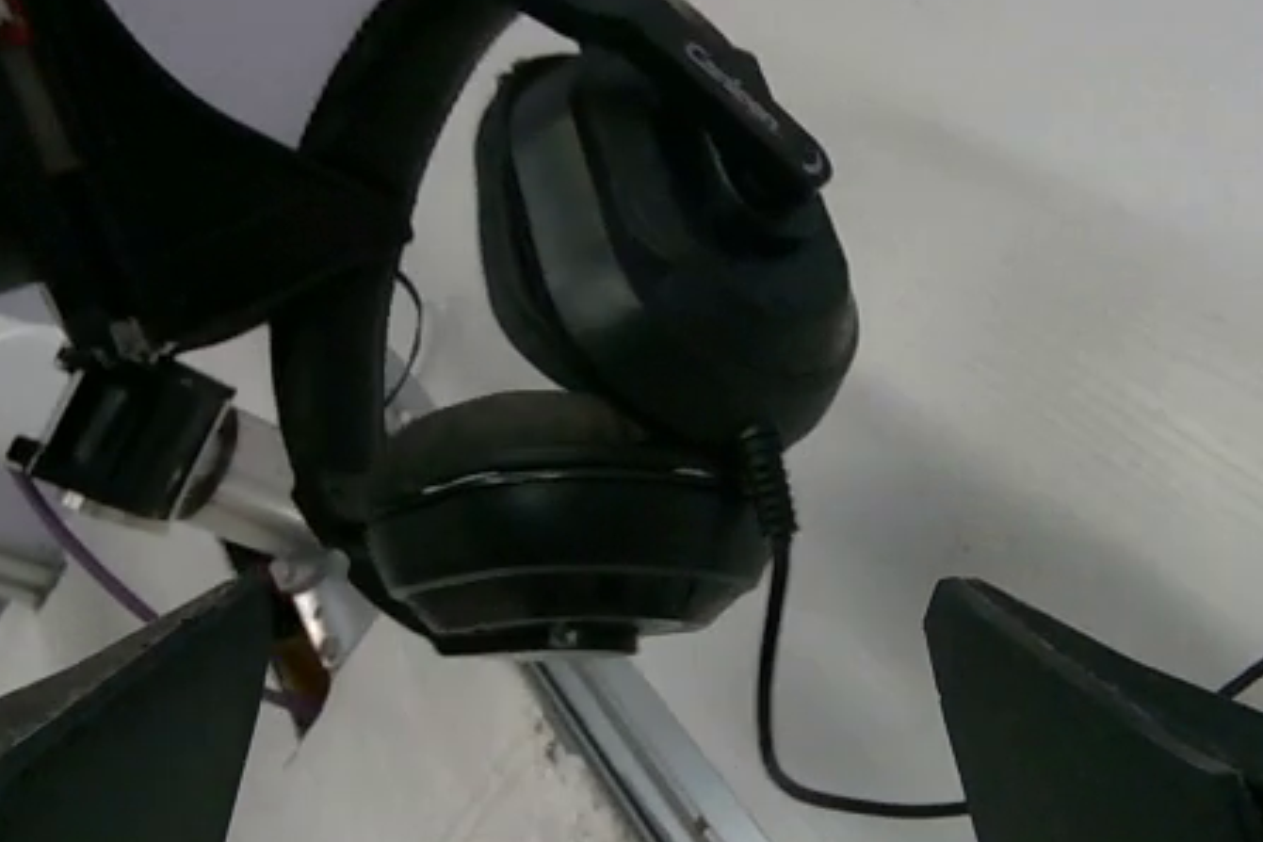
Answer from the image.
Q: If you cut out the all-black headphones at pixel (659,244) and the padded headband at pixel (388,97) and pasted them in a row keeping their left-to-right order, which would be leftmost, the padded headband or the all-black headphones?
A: the padded headband
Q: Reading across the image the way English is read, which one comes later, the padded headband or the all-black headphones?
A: the all-black headphones
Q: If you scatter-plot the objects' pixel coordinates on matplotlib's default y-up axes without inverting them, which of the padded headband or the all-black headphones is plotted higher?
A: the all-black headphones
